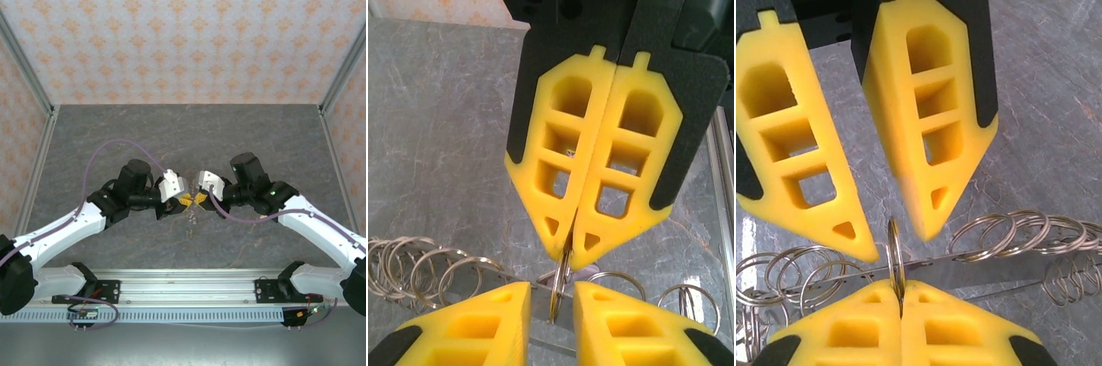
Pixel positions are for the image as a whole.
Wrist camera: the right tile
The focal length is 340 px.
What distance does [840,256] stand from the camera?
0.868ft

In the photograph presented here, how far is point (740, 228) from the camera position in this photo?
291 mm

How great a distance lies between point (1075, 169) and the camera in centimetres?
34.4

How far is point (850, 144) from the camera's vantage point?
13.32 inches

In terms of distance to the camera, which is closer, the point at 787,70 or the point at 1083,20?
the point at 787,70

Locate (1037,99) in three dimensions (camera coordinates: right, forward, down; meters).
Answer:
(0.133, 0.384, -0.094)

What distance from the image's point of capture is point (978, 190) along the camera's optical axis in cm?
32.5

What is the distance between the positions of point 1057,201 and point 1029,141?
0.231 feet

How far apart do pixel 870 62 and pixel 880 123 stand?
0.81 inches

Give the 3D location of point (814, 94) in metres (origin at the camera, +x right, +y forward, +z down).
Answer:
(-0.023, 0.074, -0.020)

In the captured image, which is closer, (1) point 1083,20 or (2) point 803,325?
(2) point 803,325

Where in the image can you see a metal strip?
[970, 271]

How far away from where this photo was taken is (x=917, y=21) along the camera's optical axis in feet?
0.253

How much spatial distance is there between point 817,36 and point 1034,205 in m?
0.261

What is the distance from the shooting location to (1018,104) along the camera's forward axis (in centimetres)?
37.9

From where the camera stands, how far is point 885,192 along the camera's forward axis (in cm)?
31.6

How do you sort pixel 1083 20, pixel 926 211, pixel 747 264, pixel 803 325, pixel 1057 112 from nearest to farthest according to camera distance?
pixel 803 325, pixel 926 211, pixel 747 264, pixel 1057 112, pixel 1083 20
